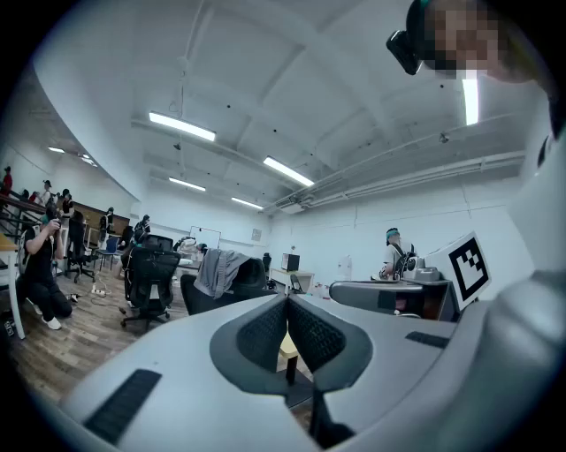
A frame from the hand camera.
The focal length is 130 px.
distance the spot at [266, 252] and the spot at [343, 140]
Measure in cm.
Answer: 518.7 centimetres.
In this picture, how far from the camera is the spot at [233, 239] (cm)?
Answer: 543.0 centimetres.
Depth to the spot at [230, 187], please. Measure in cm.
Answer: 470.9 centimetres.
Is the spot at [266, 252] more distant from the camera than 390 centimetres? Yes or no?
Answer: Yes.
